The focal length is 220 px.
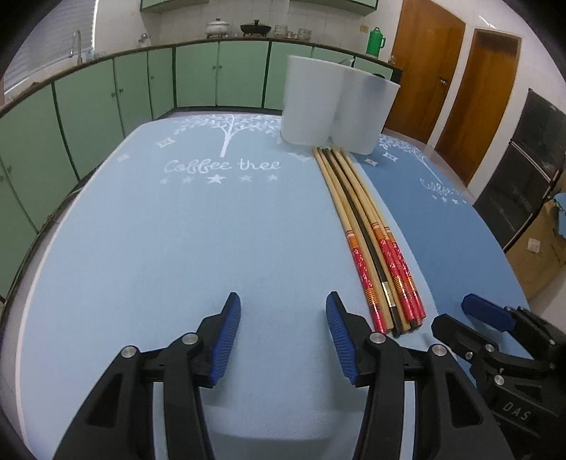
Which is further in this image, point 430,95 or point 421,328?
point 430,95

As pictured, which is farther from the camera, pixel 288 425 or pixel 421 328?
pixel 421 328

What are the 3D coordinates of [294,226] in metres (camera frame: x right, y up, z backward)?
(0.009, 0.011, -0.174)

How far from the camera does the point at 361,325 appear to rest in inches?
3.42

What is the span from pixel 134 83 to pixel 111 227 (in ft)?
5.653

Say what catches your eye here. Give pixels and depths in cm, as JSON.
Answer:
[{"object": "light blue mat", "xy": [176, 247], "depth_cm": 14.5}]

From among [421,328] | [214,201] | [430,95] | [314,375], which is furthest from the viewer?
[430,95]

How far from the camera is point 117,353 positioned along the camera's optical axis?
8.9cm

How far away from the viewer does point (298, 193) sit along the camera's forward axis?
0.202 metres

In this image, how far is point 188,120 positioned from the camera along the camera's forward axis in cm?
30.0

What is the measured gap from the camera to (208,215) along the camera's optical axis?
169 mm

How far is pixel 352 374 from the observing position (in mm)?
66

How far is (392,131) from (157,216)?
2.821 meters

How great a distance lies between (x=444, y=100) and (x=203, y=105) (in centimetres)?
287.4

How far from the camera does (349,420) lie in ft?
0.280

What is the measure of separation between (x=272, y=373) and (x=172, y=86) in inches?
94.62

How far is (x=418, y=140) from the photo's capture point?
2.262 metres

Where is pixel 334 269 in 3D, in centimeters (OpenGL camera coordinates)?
(3.7, -2.1, -15.2)
